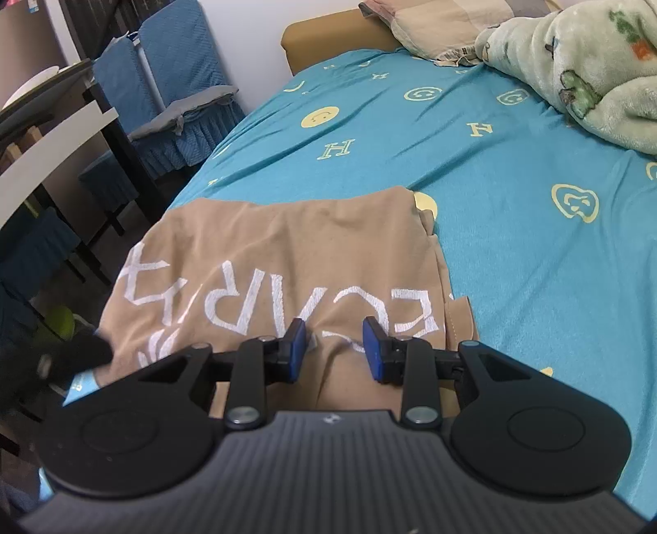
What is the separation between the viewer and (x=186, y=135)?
89.9 centimetres

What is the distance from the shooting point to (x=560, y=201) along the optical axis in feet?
0.79

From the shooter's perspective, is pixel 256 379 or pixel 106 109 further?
pixel 106 109

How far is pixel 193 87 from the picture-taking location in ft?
3.64

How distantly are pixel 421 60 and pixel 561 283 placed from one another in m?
0.75

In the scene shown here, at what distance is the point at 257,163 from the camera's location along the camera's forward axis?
15.76 inches

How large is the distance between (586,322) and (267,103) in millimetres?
728

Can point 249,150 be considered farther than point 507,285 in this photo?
Yes

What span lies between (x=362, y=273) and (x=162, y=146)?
3.458 ft

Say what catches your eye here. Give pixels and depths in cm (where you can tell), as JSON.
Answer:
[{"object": "teal bedsheet", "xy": [513, 173], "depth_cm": 27.9}, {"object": "tan shirt", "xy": [279, 263]}, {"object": "pale green fleece blanket", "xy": [595, 74]}, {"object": "patchwork pillow", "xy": [435, 24], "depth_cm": 62.8}, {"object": "dark table", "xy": [130, 154], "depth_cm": 69.5}]

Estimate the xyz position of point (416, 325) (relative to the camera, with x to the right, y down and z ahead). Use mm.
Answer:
(40, 34, 139)

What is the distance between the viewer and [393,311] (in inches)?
5.70

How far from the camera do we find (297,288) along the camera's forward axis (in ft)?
0.53

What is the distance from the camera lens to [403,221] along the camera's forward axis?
0.582 feet

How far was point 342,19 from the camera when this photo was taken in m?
0.83

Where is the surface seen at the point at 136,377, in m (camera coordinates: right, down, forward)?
(-0.052, 0.033, 0.063)

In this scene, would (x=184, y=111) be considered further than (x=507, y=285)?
Yes
